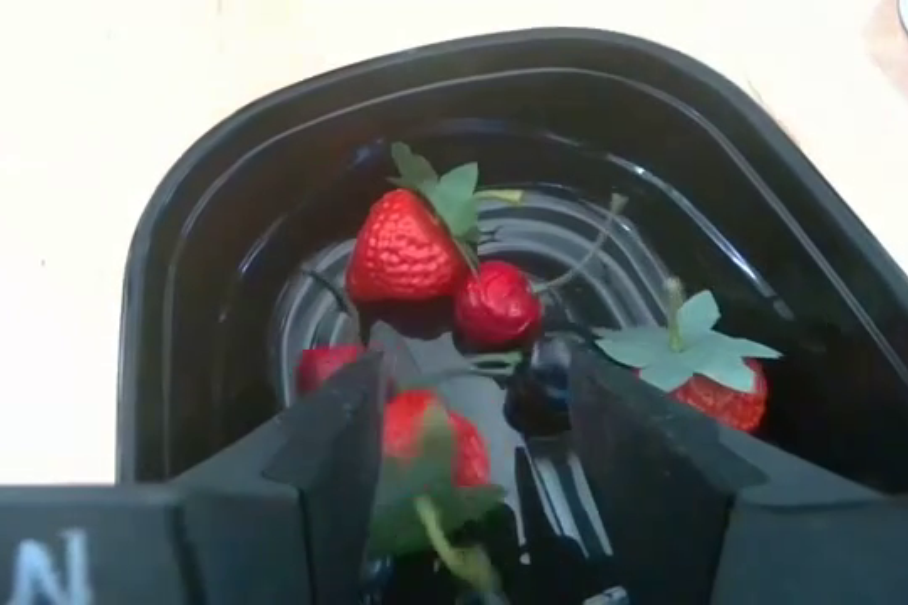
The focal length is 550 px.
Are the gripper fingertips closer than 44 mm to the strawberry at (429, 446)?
yes

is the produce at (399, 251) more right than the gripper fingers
no

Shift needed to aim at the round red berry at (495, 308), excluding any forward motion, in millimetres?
8 to the right, 4 up

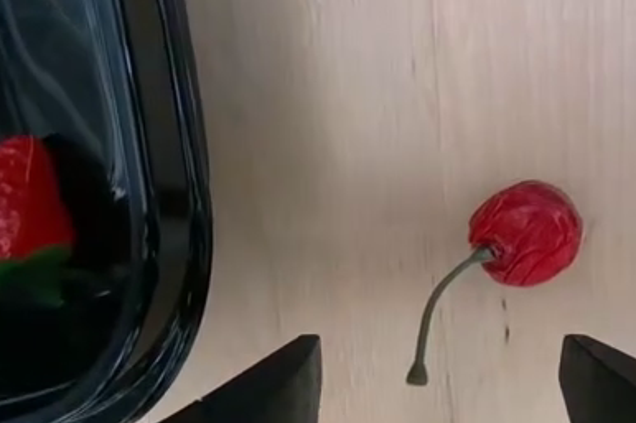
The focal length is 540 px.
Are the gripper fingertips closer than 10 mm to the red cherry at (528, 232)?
no

